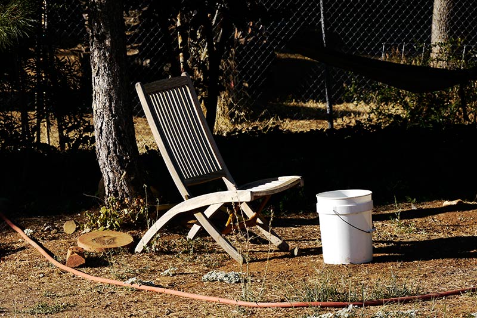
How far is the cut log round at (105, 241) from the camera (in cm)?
956.2
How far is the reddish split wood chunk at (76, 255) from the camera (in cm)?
900.8
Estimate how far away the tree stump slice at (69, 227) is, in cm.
1065.6
